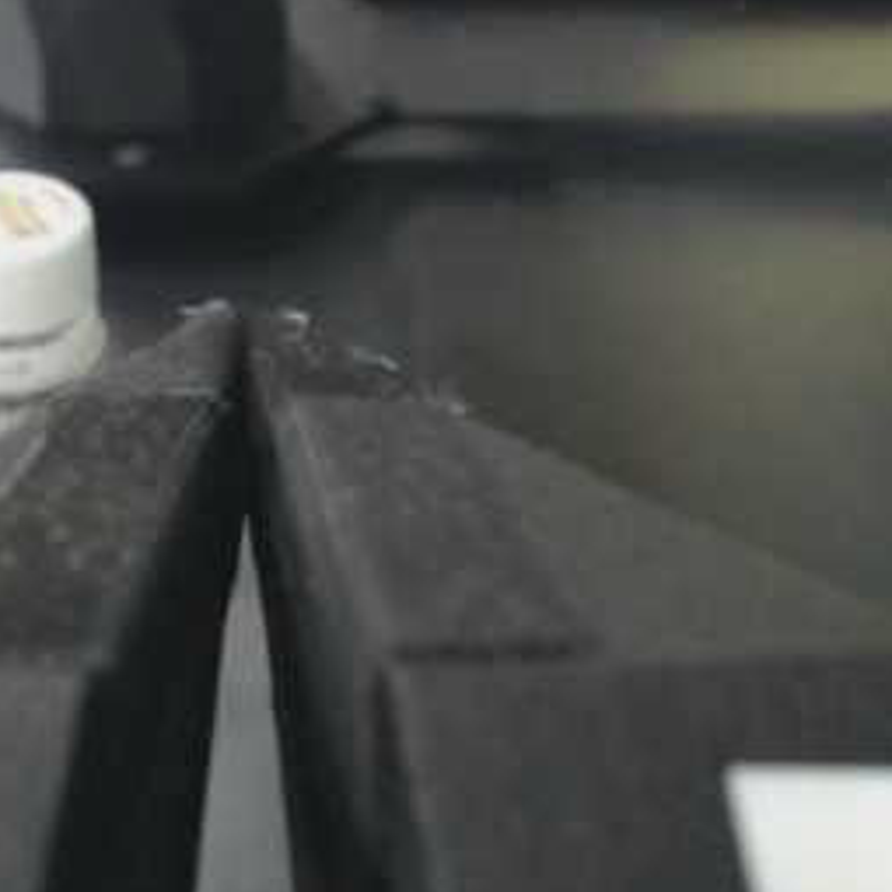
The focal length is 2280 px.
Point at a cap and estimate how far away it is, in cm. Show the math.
Position in the image: (5, 267)
Opposite edges: (8, 169), (8, 404)
Span in the image = 404 - 169 = 235 px
Real span ~ 4.2 cm
Depth = focal length * real span / span in the image = 2280 * 4.2 / 235 = 40.7 cm
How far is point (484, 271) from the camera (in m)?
0.761
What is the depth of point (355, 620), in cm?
10.2
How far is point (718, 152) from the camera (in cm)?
83.2
